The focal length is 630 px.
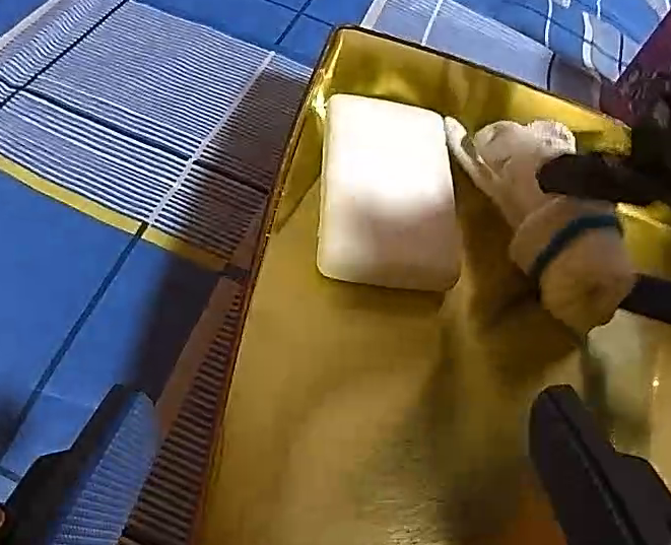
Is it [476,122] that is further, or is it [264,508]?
[476,122]

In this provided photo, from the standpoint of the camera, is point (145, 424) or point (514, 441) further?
point (514, 441)

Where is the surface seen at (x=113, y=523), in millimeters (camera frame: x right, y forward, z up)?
(-36, 93, -42)

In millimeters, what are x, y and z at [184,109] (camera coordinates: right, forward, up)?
(-74, 290, 78)

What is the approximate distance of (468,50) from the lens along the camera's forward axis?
39.6 cm

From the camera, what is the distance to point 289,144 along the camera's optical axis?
0.712 feet

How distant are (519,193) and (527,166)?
1.3 cm

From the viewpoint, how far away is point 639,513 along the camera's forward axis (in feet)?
0.249

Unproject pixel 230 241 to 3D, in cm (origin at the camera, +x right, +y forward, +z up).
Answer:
(-4.3, 25.2, 1.3)

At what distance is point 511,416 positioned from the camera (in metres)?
0.233

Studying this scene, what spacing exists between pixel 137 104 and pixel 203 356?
13.7 centimetres

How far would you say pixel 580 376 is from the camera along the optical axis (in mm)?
256

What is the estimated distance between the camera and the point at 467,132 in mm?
312

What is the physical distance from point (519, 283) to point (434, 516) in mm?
116

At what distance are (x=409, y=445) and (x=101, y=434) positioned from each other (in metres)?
0.139

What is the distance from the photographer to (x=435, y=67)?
0.295 metres

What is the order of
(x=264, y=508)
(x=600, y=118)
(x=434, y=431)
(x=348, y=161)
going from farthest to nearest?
(x=600, y=118), (x=348, y=161), (x=434, y=431), (x=264, y=508)

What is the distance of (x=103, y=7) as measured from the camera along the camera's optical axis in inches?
12.62

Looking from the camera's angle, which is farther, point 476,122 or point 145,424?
point 476,122

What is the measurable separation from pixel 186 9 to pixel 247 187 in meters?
0.143

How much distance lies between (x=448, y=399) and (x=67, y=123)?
203mm

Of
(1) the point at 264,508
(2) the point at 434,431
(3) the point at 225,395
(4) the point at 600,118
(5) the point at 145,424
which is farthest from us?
(4) the point at 600,118

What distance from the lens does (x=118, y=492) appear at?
96 millimetres
